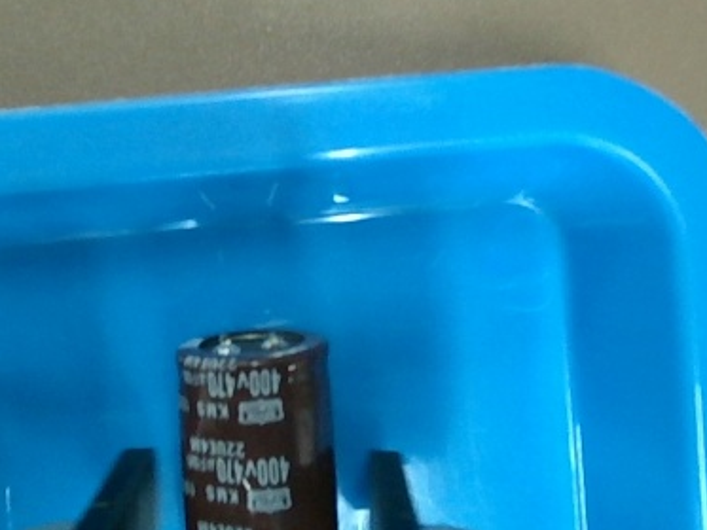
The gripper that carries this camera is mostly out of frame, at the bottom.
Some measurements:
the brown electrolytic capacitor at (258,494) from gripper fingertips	1.5 inches.
